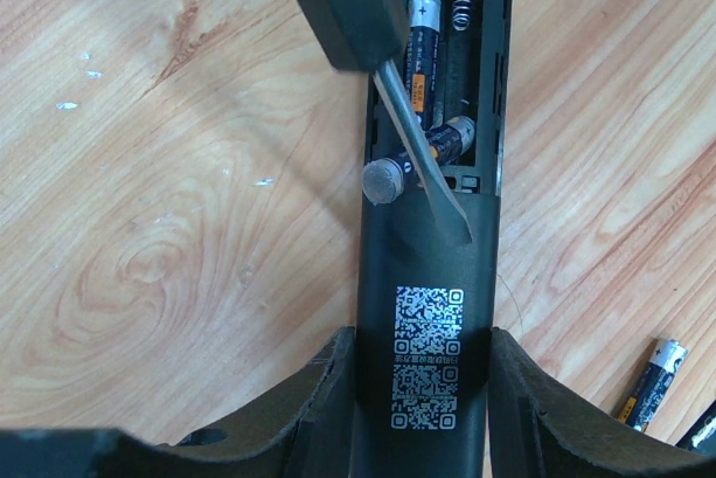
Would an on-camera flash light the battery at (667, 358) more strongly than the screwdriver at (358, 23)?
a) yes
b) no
b
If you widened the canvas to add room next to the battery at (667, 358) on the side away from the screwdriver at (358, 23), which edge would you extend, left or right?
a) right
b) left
a
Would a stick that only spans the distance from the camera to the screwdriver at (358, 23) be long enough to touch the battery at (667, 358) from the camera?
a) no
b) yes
a
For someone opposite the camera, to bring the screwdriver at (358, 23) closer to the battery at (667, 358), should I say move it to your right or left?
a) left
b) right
a
